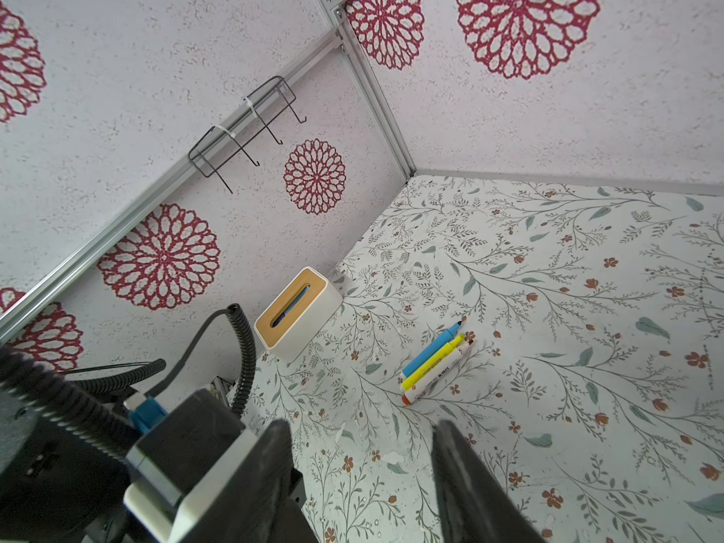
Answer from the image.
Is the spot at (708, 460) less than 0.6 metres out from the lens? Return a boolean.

true

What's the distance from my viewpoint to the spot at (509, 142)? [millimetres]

612 millimetres

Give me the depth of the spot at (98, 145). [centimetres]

51.3 centimetres

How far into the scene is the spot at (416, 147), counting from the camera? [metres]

0.822 metres

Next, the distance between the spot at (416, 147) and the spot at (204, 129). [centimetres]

51.5 centimetres

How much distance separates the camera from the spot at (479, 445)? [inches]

14.6 inches

